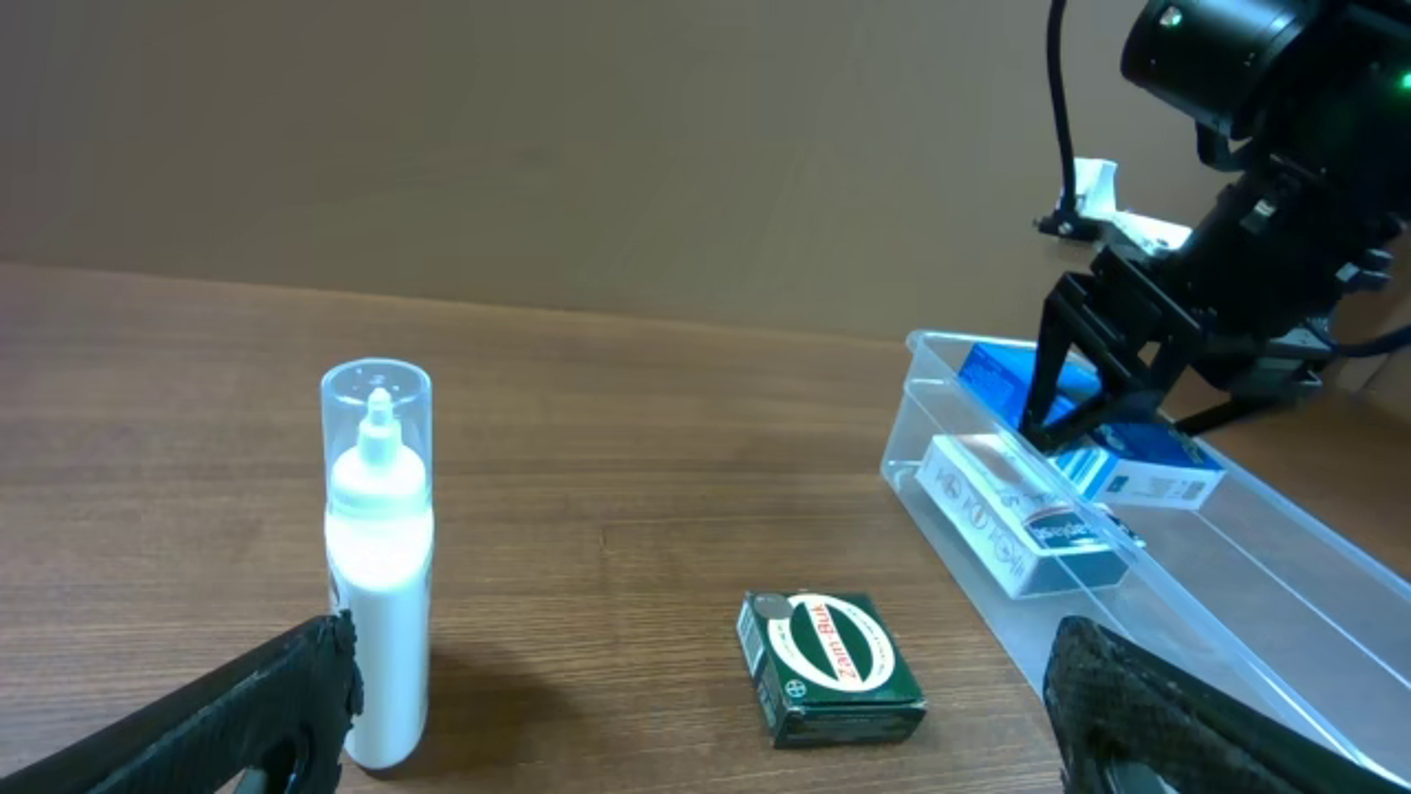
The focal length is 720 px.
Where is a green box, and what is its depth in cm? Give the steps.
Pixel: (834, 684)
Edges: (751, 671), (902, 661)
Apparent span = √((902 - 751)² + (671 - 661)²) = 151 px
Physical span ≈ 6.5 cm
Depth = focal length · physical span / apparent span = 720 · 6.5 / 151 = 31.0 cm
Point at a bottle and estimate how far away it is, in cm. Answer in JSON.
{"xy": [380, 521], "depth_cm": 19.9}
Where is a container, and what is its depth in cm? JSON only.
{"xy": [1251, 596], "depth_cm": 36.2}
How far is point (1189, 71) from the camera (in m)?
0.294
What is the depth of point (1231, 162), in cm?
31.8
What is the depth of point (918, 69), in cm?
56.8
